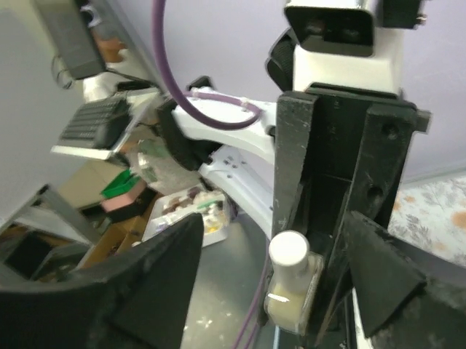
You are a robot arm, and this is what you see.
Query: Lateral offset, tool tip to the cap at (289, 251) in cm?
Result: 0.7 cm right.
